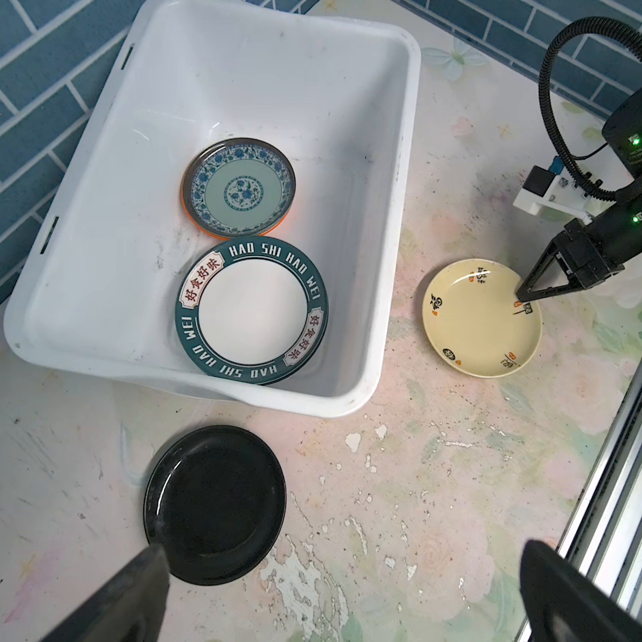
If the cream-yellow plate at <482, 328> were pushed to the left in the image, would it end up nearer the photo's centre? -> Yes
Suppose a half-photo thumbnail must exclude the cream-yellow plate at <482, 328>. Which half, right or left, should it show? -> Left
